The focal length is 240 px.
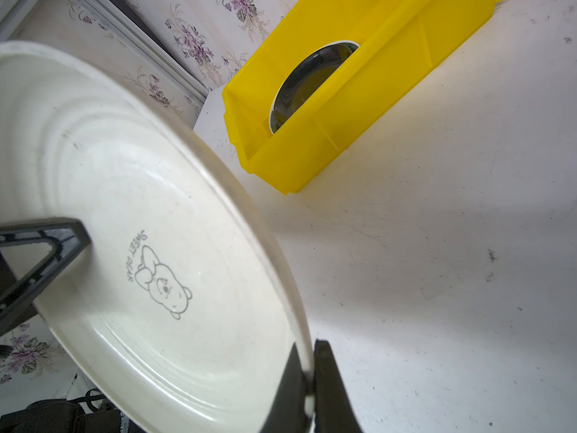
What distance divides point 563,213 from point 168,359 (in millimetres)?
309

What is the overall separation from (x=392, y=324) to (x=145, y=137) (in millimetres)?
239

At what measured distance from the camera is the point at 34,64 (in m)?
0.10

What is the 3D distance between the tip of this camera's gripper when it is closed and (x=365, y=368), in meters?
0.17

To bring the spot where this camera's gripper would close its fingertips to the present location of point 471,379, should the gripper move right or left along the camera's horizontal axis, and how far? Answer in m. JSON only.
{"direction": "right", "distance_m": 0.136}

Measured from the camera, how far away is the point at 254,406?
0.13 metres

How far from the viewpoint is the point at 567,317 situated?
157 mm

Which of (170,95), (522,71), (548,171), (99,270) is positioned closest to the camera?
(99,270)

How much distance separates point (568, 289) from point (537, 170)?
0.10m

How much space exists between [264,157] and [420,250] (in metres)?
0.20

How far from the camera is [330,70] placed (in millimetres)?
387

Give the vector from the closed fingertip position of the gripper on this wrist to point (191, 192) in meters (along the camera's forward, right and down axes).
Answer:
(0.008, -0.046, -0.059)

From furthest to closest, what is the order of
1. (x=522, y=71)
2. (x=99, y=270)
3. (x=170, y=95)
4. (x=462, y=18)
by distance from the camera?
1. (x=170, y=95)
2. (x=462, y=18)
3. (x=522, y=71)
4. (x=99, y=270)

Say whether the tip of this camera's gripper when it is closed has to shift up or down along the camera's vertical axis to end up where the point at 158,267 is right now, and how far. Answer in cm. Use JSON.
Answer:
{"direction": "up", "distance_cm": 2.5}

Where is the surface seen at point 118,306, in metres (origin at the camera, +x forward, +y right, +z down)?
(0.164, -0.107, 0.053)

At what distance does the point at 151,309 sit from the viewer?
0.492ft

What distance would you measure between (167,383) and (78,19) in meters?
0.85

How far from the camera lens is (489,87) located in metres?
0.25

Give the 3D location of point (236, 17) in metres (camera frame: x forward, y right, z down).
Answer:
(0.602, -0.125, -0.456)

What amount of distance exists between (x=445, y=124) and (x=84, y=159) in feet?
1.05

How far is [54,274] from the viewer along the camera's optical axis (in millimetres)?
148

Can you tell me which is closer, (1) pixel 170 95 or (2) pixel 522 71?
(2) pixel 522 71

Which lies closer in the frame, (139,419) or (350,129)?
(139,419)

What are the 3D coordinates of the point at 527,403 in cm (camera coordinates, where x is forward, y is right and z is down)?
(15.6, 16.6, 12.2)

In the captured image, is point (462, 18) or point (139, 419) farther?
point (462, 18)

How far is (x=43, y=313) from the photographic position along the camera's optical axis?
6.69 inches

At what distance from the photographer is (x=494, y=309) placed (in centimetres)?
18.4
